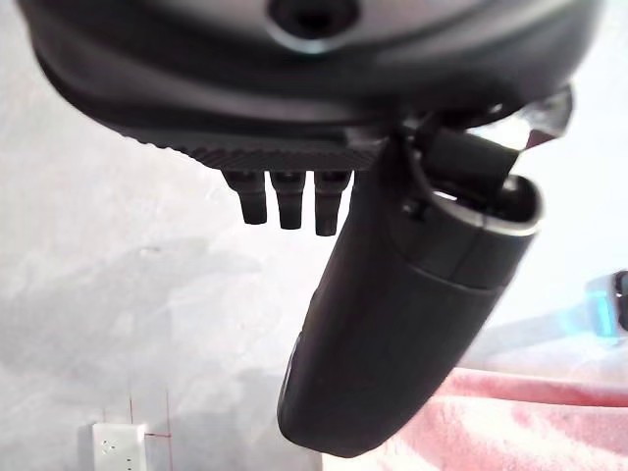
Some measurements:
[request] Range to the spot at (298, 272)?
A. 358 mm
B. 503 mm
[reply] A
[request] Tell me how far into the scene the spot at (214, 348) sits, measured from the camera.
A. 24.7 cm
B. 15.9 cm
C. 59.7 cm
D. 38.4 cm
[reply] D
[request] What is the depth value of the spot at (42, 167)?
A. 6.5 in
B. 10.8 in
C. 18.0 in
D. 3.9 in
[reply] C
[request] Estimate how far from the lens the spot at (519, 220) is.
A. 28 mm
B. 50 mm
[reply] B
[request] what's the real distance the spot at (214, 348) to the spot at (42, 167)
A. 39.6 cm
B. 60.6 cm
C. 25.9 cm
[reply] A
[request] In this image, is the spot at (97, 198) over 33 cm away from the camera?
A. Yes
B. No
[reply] A
